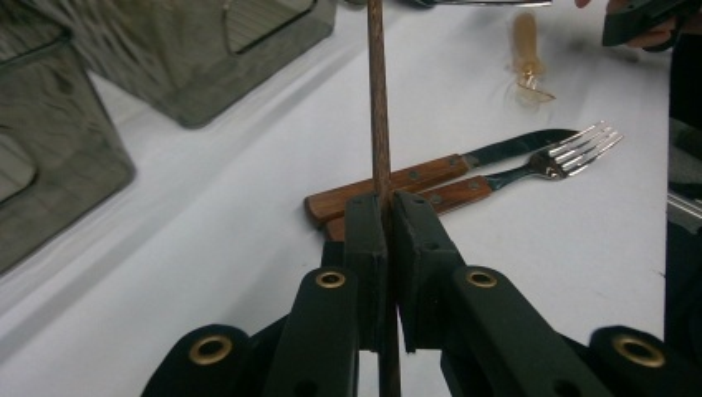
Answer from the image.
The distance from the camera to the wood-handled knife at 431,172 comes out to 20.0cm.
Along the camera's viewing axis, the dark wooden chopstick at 379,100 is 11.2cm out.
The distance between the lens and the point at 101,159 is 16.0cm.
Of the point at 159,58 and the point at 423,118, the shallower in depth is the point at 159,58.
